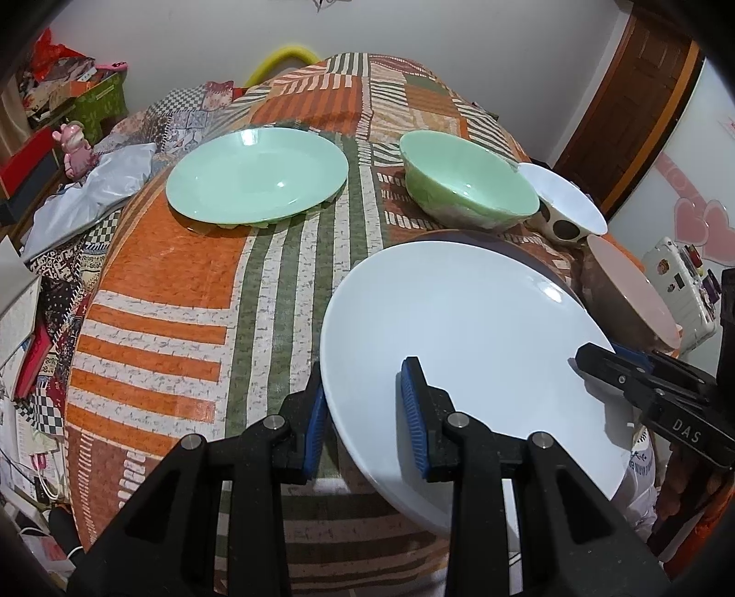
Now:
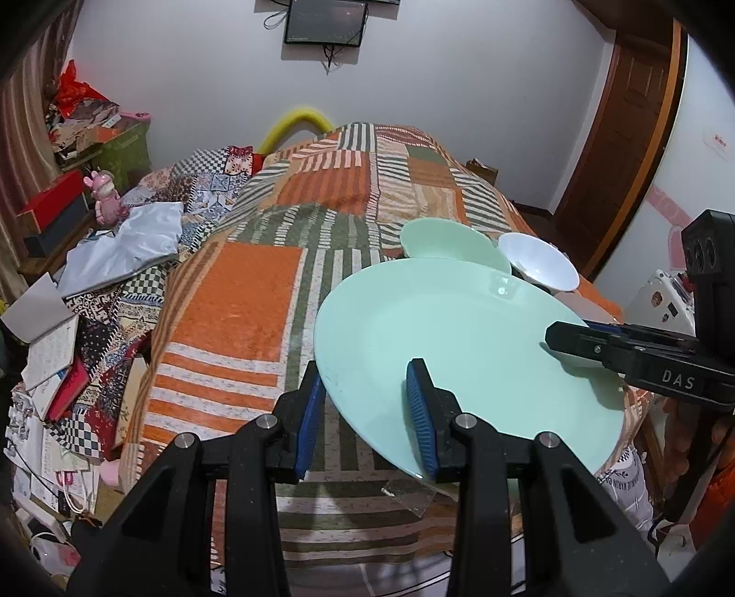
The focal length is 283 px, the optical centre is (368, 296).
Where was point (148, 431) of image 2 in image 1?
[70, 413]
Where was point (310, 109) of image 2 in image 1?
[297, 45]
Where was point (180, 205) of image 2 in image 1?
[153, 145]
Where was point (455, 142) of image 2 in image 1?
[453, 84]
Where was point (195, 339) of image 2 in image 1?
[127, 283]
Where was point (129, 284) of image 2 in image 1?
[92, 233]
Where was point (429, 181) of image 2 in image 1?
[429, 108]
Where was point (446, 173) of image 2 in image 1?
[448, 102]
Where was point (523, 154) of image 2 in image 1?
[525, 104]
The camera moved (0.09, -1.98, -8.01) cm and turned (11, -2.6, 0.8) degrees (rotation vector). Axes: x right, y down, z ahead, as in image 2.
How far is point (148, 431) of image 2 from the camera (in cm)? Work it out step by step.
Same point in image 1: (70, 413)
Lens distortion: too large to triangulate
Estimated depth: about 15.7 cm
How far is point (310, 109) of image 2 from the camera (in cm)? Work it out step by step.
Same point in image 1: (297, 45)
Lens distortion: too large to triangulate
Estimated depth: about 131.5 cm
